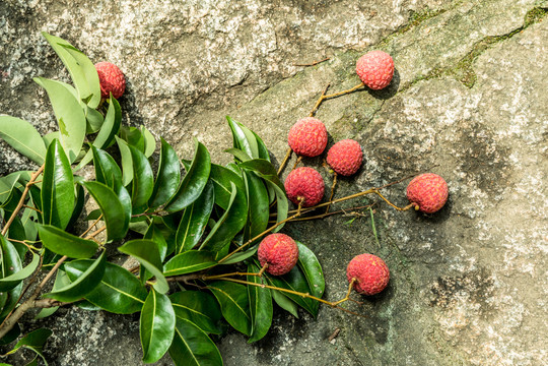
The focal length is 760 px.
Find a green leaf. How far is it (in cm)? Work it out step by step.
Position in the image: (57, 187)
Edges: (56, 139), (58, 227)
Apparent size = √((58 − 56)² + (227 − 139)²) = 88 px
Physical size ≈ 6.2 cm
Depth = focal length × physical size ÷ apparent size = 760 × 6.2 ÷ 88 = 53.5 cm
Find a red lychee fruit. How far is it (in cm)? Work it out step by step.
Position in the image: (367, 273)
Edges: (350, 261), (386, 286)
Apparent size = √((386 − 350)² + (286 − 261)²) = 44 px
Physical size ≈ 3.2 cm
Depth = focal length × physical size ÷ apparent size = 760 × 3.2 ÷ 44 = 55.3 cm
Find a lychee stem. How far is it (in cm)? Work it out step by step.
Position in the image: (289, 292)
Edges: (204, 276), (364, 316)
Apparent size = √((364 − 204)² + (316 − 276)²) = 165 px
Physical size ≈ 12.4 cm
Depth = focal length × physical size ÷ apparent size = 760 × 12.4 ÷ 165 = 57.1 cm
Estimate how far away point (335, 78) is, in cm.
63.2
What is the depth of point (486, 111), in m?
0.607
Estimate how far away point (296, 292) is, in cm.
57.6
